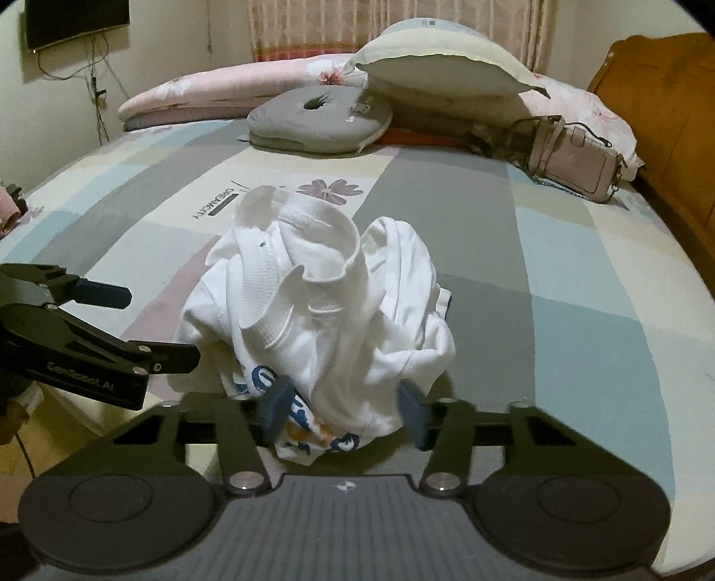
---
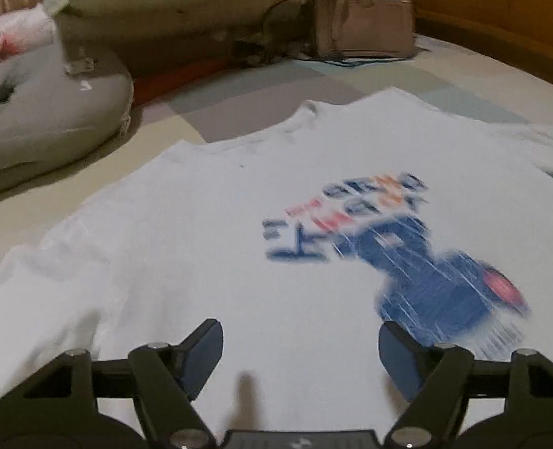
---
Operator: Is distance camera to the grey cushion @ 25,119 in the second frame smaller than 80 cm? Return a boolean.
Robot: True
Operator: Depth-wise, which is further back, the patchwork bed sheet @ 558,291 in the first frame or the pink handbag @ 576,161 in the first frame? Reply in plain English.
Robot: Probably the pink handbag.
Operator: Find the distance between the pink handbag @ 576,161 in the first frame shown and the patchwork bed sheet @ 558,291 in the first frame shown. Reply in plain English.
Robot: About 43.5 cm.
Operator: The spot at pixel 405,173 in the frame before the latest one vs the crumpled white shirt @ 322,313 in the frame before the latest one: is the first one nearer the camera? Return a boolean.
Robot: False
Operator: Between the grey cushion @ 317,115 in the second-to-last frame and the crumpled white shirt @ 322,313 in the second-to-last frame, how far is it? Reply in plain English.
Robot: roughly 63.0 cm
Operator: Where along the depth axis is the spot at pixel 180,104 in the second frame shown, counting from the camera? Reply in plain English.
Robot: Somewhere near 48.4 cm.
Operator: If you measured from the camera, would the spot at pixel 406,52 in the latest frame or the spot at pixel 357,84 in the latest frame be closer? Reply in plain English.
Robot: Going with the spot at pixel 357,84 in the latest frame.
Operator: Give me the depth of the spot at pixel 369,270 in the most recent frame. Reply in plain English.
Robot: Roughly 22.9 cm from the viewpoint.
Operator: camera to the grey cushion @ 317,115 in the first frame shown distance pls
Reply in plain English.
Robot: The grey cushion @ 317,115 in the first frame shown sits about 63.6 cm away.
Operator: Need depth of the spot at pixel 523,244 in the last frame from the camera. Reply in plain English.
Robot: That's 23.5 cm.
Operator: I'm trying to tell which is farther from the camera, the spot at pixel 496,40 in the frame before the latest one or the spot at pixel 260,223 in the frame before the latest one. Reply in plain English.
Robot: The spot at pixel 496,40 in the frame before the latest one, I'd say.
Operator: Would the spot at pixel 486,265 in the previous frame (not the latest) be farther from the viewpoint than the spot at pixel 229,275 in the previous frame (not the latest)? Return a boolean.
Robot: True
